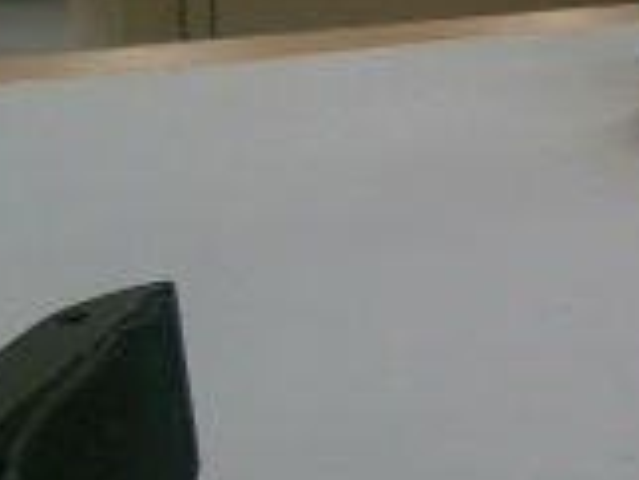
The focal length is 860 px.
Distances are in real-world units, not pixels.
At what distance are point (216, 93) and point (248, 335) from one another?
0.194 m

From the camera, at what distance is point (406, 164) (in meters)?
0.353

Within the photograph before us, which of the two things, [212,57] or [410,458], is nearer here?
[410,458]

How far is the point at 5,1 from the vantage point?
2987 mm

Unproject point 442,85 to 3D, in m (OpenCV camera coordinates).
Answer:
(0.062, -0.077, 0.432)

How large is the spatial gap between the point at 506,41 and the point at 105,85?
0.218 metres

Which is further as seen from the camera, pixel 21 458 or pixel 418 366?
pixel 418 366

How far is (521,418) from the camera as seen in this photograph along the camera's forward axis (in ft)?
0.708

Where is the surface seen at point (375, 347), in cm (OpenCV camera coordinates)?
(1.6, 3.0, 24.5)

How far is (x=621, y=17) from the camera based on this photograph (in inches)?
24.08

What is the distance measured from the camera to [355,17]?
1.692 m

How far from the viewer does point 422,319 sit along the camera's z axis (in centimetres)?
25.7

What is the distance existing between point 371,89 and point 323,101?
0.028 m

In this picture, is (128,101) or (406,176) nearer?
(406,176)

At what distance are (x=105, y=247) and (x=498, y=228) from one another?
0.130m

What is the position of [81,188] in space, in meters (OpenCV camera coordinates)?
(-0.081, -0.018, 0.336)

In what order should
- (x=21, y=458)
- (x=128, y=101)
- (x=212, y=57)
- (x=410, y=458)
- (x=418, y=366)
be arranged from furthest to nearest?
(x=212, y=57)
(x=128, y=101)
(x=418, y=366)
(x=410, y=458)
(x=21, y=458)

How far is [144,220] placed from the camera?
12.42 inches

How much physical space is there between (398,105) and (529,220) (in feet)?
0.399

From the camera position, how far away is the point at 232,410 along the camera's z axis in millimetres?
225

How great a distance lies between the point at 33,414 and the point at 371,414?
0.513ft

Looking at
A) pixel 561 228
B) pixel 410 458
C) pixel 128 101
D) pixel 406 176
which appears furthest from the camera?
pixel 128 101

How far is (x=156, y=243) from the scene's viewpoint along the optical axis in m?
0.301
